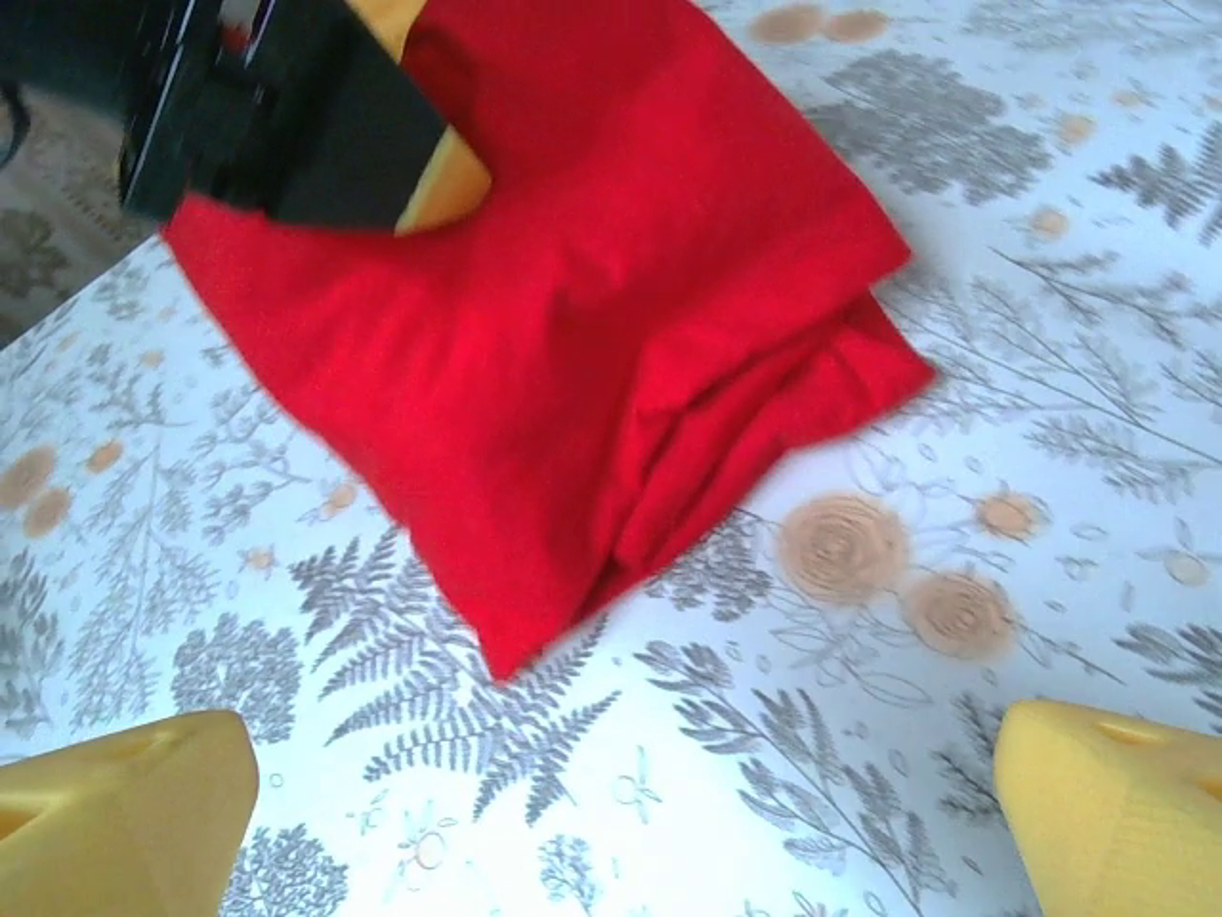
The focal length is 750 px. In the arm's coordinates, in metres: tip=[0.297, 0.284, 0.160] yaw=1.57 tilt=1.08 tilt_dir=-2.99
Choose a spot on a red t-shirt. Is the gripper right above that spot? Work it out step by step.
Red t-shirt: at (573, 325)
Where the gripper would land: (771, 871)
Offset right in the picture ≈ -0.032 m
Offset up in the picture ≈ 0.145 m
Picture right, in the arm's axes = (cos(yaw), sin(yaw)) = (cos(1.57), sin(1.57)) = (0.001, 1.000)
Picture up, in the arm's axes = (-sin(yaw), cos(yaw)) = (-1.000, 0.001)
Move = offset right × picture right + offset up × picture up = -0.032 × (0.001, 1.000) + 0.145 × (-1.000, 0.001) = (-0.145, -0.032) m
New position = tip + move = (0.297, 0.284) + (-0.145, -0.032) = (0.152, 0.252) m
Length of the move = √((-0.145)² + (-0.032)²) = 0.148 m
Lined up (within 0.02 m)? 0.148 ≥ 0.02, so no
